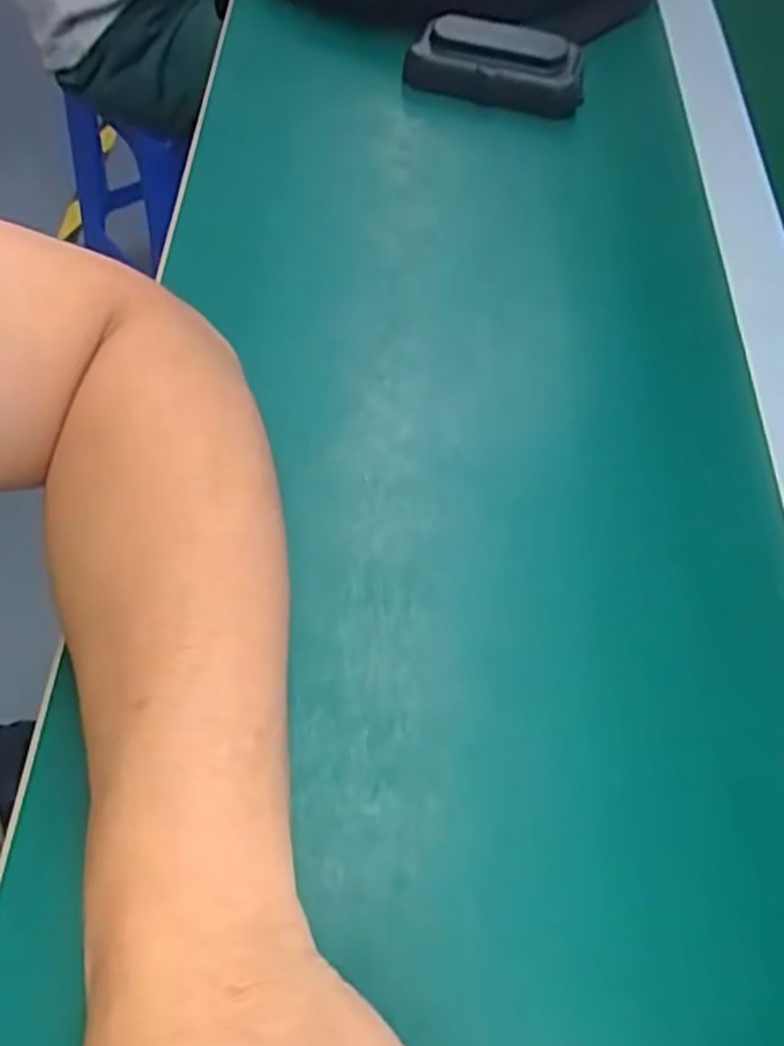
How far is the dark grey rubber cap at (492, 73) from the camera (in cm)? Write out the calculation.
Opposite edges: (406, 52), (583, 87)
Physical size ≈ 11.2 cm
Size in the image = √((583 − 406)² + (87 − 52)²) = 180 px
Focal length ≈ 790 px
Depth = focal length × physical size ÷ size in the image = 790 × 11.2 ÷ 180 = 49.2 cm
